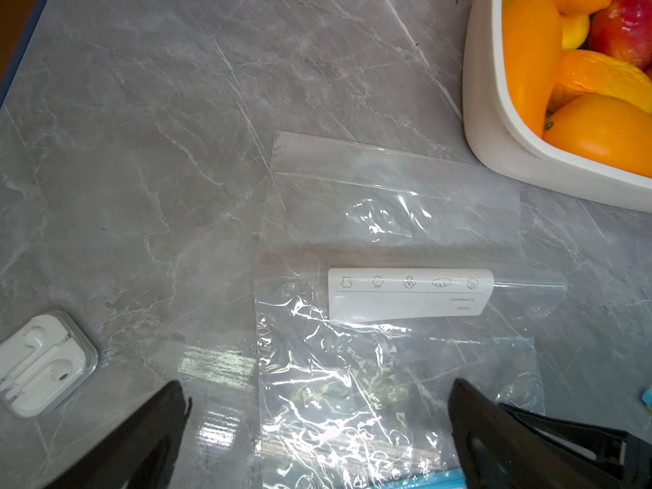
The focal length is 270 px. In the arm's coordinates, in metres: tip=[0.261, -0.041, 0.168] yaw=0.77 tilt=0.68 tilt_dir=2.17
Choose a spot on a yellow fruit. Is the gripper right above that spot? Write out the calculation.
Yellow fruit: at (592, 72)
Going straight down, the gripper lands at: (295, 336)
Gap right in the picture ≈ 0.286 m
Gap up in the picture ≈ 0.233 m
Picture right, in the arm's axes = (cos(yaw), sin(yaw)) = (cos(0.77), sin(0.77)) = (0.718, 0.696)
Picture up, in the arm's axes = (-sin(yaw), cos(yaw)) = (-0.696, 0.718)
Move = gap right · picture right + gap up · picture up = 0.286 · (0.718, 0.696) + 0.233 · (-0.696, 0.718) = (0.043, 0.366) m
Target = tip + move = (0.261, -0.041) + (0.043, 0.366) = (0.304, 0.325) m
Length of the move = √(0.043² + 0.366²) = 0.369 m
Lined up (within 0.02 m)? 0.369 ≥ 0.02, so no
